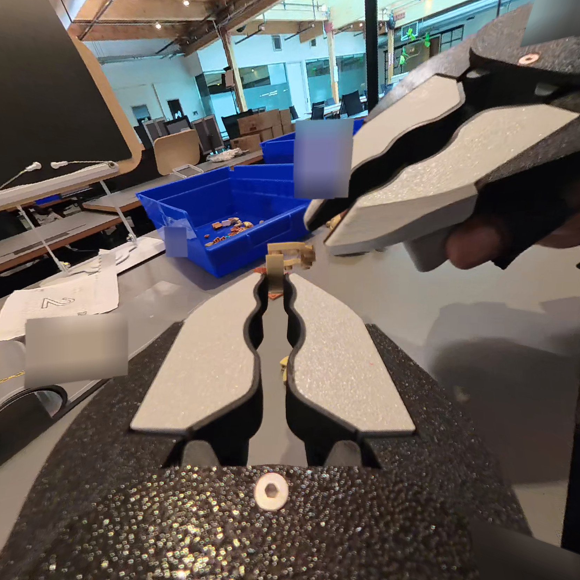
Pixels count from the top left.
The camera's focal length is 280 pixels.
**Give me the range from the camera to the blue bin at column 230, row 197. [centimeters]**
64.7 centimeters

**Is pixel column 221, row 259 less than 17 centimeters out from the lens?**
nope

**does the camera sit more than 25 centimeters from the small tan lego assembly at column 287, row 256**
nope

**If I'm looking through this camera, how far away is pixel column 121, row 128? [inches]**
21.6 inches

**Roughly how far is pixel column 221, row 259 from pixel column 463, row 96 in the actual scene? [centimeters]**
30.3 centimeters

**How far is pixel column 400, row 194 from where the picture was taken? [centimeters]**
11.3 centimeters

